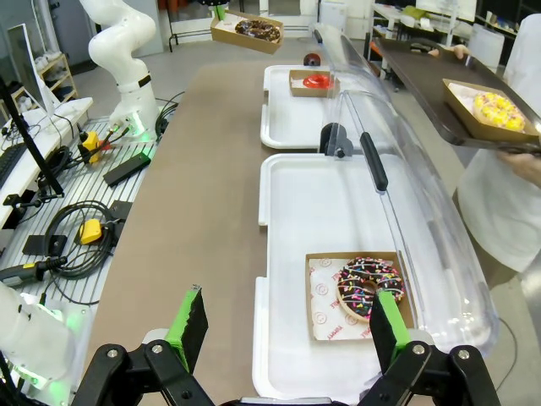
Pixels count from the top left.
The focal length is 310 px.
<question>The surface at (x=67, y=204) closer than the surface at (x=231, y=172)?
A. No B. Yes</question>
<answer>A</answer>
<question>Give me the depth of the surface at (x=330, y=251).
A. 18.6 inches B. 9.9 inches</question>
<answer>A</answer>
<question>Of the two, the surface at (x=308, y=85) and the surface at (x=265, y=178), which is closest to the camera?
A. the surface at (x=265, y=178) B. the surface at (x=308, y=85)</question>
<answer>A</answer>
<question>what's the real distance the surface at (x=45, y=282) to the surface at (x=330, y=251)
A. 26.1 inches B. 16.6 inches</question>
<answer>A</answer>
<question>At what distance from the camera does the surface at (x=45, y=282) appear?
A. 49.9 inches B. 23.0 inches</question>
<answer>B</answer>
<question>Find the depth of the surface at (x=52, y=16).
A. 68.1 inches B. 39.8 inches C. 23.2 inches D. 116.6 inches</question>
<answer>D</answer>
